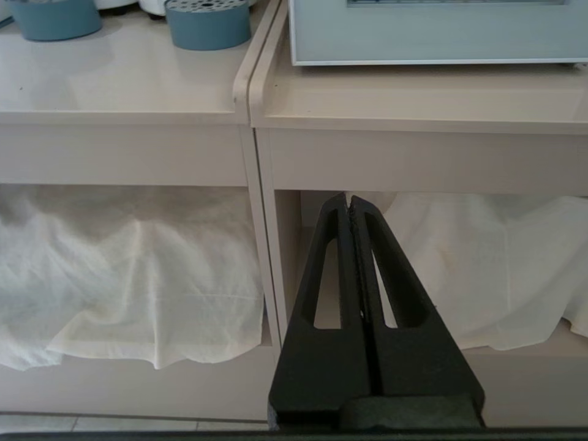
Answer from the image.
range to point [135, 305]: 0.763 meters
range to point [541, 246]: 0.640 meters
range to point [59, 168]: 0.503 meters
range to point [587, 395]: 0.815 meters
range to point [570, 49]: 0.464 meters
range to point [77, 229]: 0.734 meters
